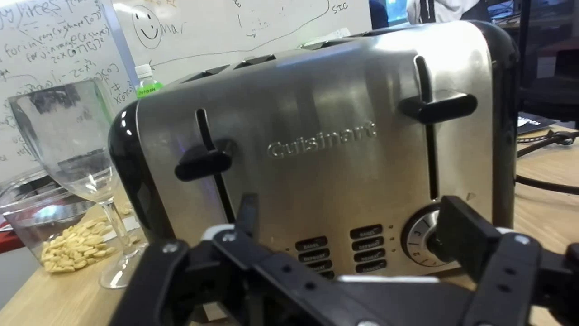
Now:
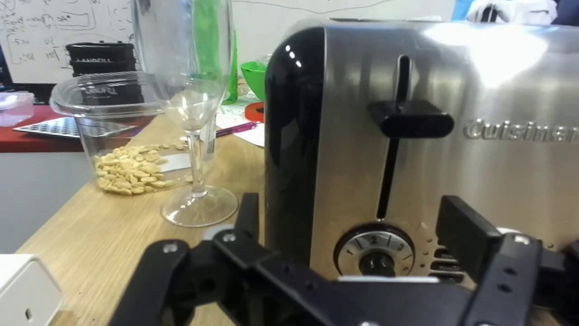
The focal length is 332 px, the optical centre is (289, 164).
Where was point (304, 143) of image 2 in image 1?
[150, 197]
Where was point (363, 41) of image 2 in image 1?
[165, 105]
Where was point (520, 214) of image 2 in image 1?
[353, 207]
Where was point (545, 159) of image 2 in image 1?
[346, 158]
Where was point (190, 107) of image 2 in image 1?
[98, 180]
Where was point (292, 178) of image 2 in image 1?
[155, 227]
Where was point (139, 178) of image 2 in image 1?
[83, 253]
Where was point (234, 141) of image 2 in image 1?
hidden
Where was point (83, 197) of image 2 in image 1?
[30, 285]
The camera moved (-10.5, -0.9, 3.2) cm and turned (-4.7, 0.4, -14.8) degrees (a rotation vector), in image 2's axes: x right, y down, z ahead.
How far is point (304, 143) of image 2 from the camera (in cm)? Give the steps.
In image 1: (150, 197)
Lens distortion: small
Corrected for the turn = (150, 197) rotated by (4.7, -0.4, 14.8) degrees = (147, 133)
Disparity in x = 147 - 304 = -157 px
Pixels from centre = 147 - 289 = -142 px
Depth = (focal length × move right - pixels from centre × move ahead) / disparity = (332 × (-10.5) - (-142) × 3.2) / (-157) = (-3486 - (-454.4)) / (-157) = -3031.6 / (-157) = 19.3 cm
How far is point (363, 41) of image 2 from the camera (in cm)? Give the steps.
In image 1: (165, 105)
Lens distortion: small
Corrected for the turn = (165, 105) rotated by (4.7, -0.4, 14.8) degrees = (183, 45)
Disparity in x = 183 - 363 = -180 px
Pixels from centre = 183 - 289 = -106 px
Depth = (focal length × move right - pixels from centre × move ahead) / disparity = (332 × (-10.5) - (-106) × 3.2) / (-180) = (-3486 - (-339.2)) / (-180) = -3146.8 / (-180) = 17.5 cm
